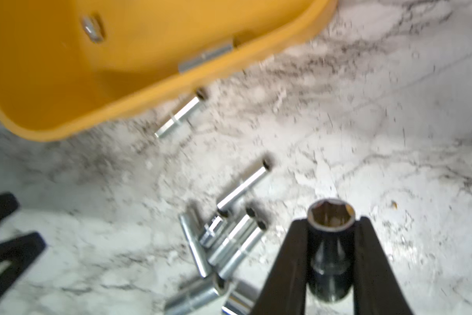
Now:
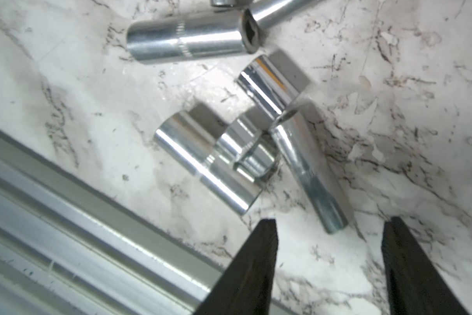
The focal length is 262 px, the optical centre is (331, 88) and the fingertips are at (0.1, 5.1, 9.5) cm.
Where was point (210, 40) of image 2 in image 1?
[202, 297]
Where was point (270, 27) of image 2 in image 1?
[231, 274]
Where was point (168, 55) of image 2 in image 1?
[183, 314]
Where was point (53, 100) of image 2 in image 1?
out of view
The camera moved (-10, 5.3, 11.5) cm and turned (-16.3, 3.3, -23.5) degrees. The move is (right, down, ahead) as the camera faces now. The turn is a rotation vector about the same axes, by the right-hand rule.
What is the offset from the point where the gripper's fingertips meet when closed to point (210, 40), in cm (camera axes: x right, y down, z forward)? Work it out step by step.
In image 1: (202, 297)
Lens distortion: small, but non-square pixels can throw off triangulation
Depth ≈ 9.8 cm
Right of the camera = (x - centre x) · depth / focal length = (210 - 331) · 9.8 / 262 = -4.5 cm
Down from the camera = (y - centre y) · depth / focal length = (40 - 88) · 9.8 / 262 = -1.8 cm
Offset = (right, down, depth) - fingertips = (-4.5, -1.8, 9.8) - (0.1, 5.1, 9.5) = (-4.6, -6.9, 0.3) cm
Between the fingers? no
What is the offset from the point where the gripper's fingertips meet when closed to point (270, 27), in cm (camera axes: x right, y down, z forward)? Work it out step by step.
In image 1: (231, 274)
Lens distortion: small, but non-square pixels can throw off triangulation
Depth ≈ 10.3 cm
Right of the camera ≈ -2.4 cm
Down from the camera ≈ -2.2 cm
Offset = (right, down, depth) - fingertips = (-2.4, -2.2, 10.3) - (0.1, 5.1, 9.5) = (-2.5, -7.3, 0.8) cm
Between the fingers? no
